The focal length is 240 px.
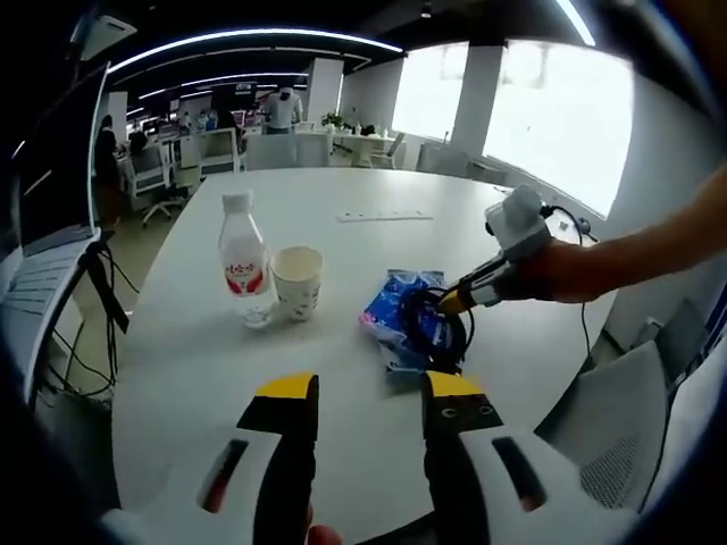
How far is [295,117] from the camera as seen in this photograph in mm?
2302

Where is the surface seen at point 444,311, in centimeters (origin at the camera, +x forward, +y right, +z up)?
(30.7, 9.9, -5.4)

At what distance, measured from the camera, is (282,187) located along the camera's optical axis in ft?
2.444

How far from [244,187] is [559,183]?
2.742 metres

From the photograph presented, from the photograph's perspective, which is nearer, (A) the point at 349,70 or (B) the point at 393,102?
(B) the point at 393,102

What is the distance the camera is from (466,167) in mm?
2140

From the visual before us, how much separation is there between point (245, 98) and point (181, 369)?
3491mm

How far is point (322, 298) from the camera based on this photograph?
1.161 ft

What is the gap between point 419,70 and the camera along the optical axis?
3178 millimetres

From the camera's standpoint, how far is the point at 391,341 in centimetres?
27.1

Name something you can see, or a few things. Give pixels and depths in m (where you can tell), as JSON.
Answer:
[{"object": "strip", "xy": [381, 216], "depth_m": 0.638}, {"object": "packet", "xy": [393, 312], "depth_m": 0.320}, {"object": "paper cup", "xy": [298, 282], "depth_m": 0.258}, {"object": "water bottle", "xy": [243, 273]}, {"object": "coil", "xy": [454, 341], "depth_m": 0.290}, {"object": "mesh office chair", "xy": [636, 397]}]

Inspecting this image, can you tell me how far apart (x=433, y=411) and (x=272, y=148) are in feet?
4.088

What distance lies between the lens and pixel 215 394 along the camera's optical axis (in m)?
0.197

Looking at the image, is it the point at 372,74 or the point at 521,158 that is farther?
the point at 372,74

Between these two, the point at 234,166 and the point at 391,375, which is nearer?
the point at 391,375

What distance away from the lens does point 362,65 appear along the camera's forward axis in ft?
14.877

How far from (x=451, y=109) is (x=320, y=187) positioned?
3.360m

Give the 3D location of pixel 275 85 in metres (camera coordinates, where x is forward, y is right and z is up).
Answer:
(4.517, -2.495, 4.871)
